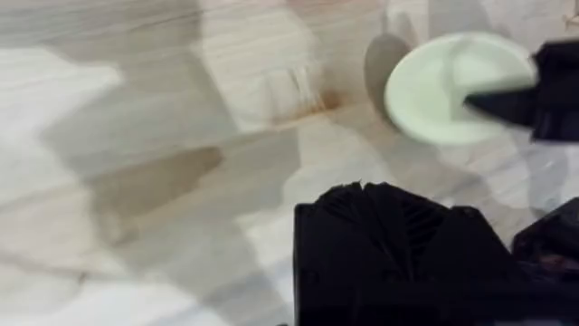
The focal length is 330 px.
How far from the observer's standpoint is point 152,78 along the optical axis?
237mm

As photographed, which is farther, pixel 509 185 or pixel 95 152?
pixel 509 185

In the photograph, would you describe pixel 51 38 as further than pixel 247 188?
No

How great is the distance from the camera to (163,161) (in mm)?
257

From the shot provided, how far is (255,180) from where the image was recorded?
0.298 meters

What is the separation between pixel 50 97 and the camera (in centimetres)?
21.2

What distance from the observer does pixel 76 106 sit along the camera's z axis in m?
0.221

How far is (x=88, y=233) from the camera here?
0.808 feet

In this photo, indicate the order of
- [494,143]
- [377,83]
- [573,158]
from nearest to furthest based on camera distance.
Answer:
1. [377,83]
2. [494,143]
3. [573,158]

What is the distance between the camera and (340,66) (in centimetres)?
30.7

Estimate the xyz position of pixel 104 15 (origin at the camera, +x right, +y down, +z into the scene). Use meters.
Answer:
(-0.118, -0.097, 0.213)

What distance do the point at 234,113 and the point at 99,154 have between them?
0.104m

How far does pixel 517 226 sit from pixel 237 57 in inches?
21.14

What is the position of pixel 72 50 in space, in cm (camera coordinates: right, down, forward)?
(-13.7, -7.4, 21.1)

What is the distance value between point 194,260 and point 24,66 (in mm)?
188

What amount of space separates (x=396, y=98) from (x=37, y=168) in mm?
302

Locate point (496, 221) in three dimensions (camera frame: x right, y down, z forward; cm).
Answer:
(32.1, 8.4, 50.5)

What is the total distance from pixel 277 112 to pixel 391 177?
0.166 meters

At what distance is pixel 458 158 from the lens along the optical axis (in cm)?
42.5

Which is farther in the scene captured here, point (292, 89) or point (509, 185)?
point (509, 185)

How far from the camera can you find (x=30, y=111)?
8.26 inches

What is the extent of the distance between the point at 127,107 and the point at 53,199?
3.22 inches

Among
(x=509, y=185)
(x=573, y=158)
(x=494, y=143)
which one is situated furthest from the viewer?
(x=573, y=158)
